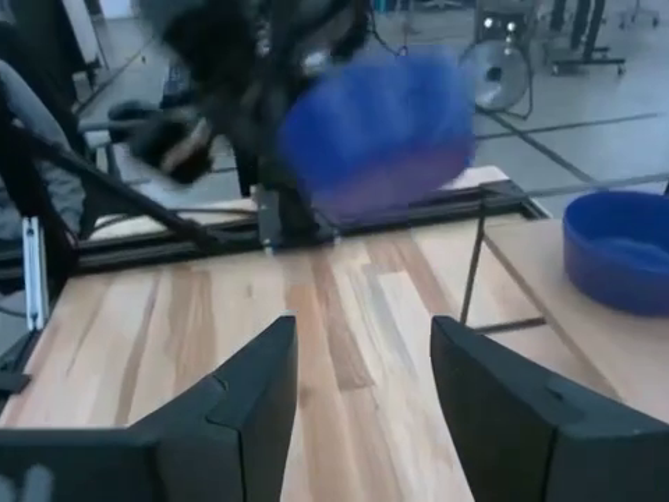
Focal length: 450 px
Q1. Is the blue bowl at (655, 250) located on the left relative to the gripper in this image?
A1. No.

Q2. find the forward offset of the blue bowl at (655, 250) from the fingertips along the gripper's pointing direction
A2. About 10.4 in along the axis.

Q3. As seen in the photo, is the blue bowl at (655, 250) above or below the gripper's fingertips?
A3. In the photo, the blue bowl at (655, 250) is above the gripper's fingertips.

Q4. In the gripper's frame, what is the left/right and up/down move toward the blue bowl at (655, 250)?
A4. The gripper should go 10.8 in right and 3.0 in down.

